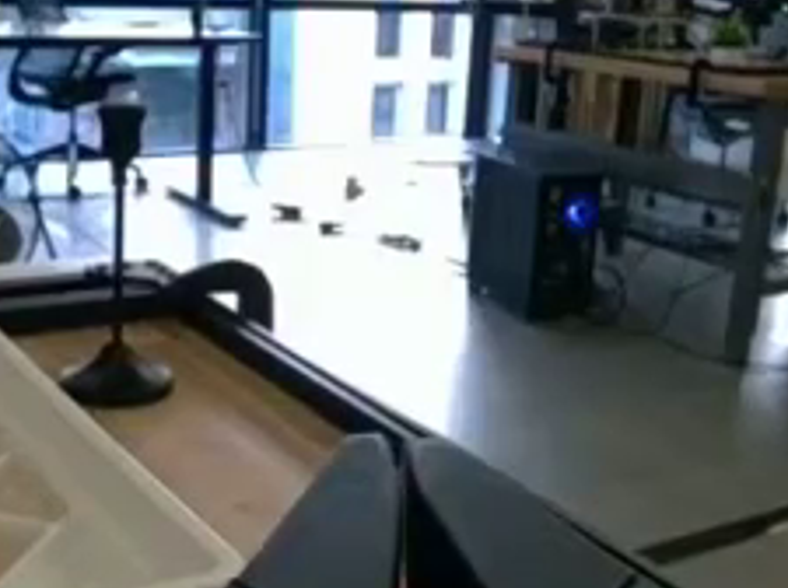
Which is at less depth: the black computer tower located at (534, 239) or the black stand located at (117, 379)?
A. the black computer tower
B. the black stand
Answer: B. the black stand
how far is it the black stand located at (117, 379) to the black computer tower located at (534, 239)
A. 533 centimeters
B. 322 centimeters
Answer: B. 322 centimeters
